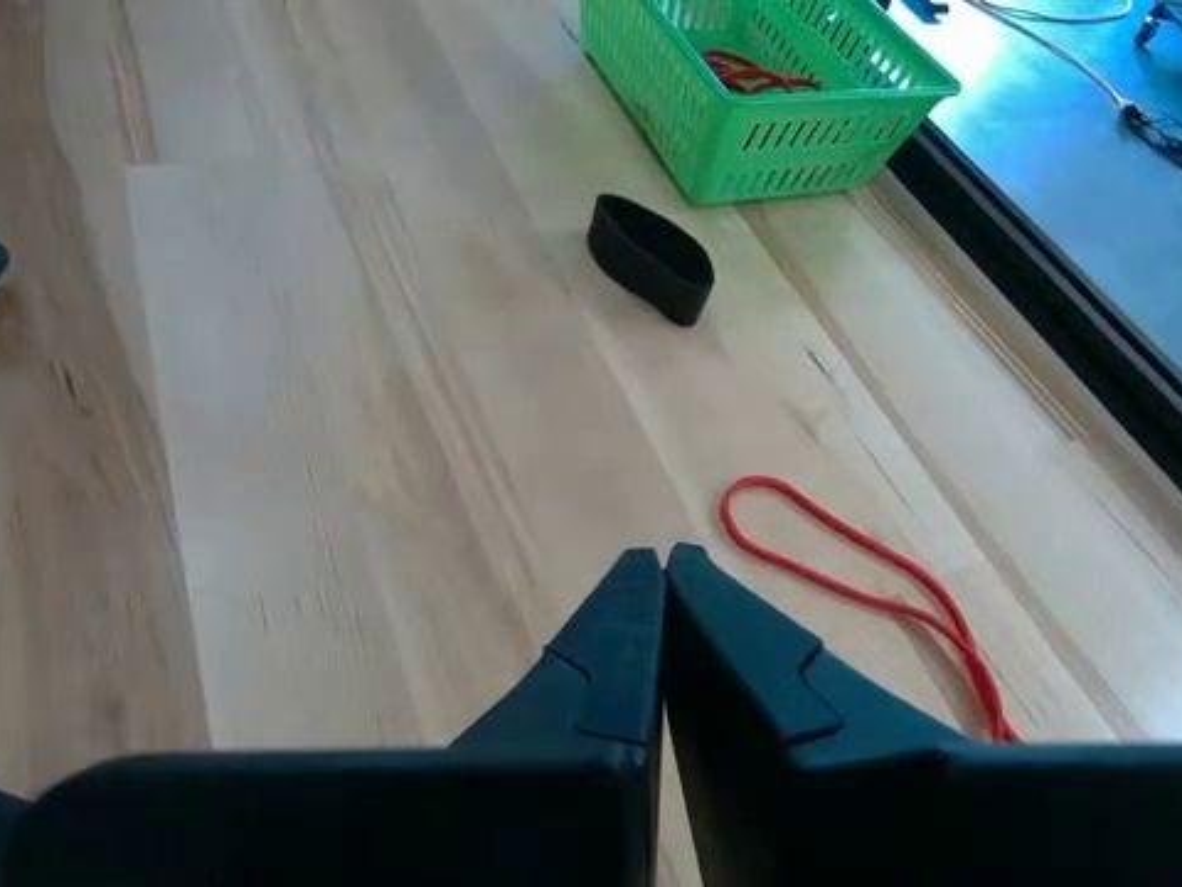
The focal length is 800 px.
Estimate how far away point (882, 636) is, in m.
0.225
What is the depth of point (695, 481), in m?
0.244
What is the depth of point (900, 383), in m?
0.288
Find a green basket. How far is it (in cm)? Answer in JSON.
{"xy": [779, 144], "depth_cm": 30.2}
